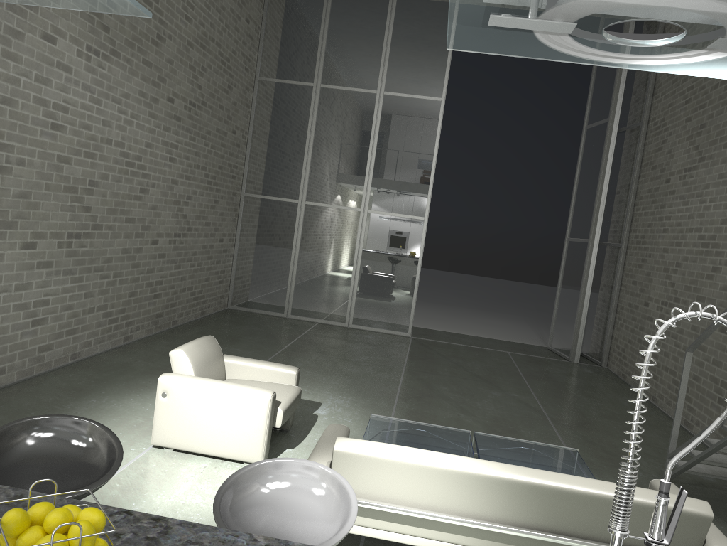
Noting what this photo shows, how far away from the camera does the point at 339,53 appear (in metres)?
10.5

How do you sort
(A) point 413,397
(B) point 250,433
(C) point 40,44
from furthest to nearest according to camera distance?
(A) point 413,397
(C) point 40,44
(B) point 250,433

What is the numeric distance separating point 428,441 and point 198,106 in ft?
19.3

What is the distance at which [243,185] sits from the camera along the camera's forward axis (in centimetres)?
1084

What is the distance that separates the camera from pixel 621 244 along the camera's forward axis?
10.2 metres

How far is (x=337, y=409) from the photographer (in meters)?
6.00

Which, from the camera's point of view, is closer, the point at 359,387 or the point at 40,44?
the point at 40,44

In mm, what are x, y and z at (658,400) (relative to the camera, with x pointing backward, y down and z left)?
(-7989, 1617, -3743)

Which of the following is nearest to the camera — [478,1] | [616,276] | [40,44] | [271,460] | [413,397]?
[478,1]

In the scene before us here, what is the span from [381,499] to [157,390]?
202 centimetres

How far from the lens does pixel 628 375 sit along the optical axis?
30.3 ft

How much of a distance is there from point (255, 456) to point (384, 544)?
1199mm

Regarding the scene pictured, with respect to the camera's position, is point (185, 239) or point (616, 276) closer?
point (185, 239)

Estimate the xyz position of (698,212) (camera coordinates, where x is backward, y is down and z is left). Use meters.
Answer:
(-7.61, -0.73, -4.05)

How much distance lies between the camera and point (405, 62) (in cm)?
1042

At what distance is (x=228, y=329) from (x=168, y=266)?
139 centimetres

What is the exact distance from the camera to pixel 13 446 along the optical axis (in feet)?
7.18

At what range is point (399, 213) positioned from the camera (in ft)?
34.7

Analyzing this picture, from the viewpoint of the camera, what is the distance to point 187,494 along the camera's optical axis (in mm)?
3853

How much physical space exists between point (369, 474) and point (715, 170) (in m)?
6.22

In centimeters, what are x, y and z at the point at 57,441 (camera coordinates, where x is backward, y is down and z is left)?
(-228, 61, 111)

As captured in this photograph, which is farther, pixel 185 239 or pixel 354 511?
pixel 185 239

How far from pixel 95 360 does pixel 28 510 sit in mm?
5707
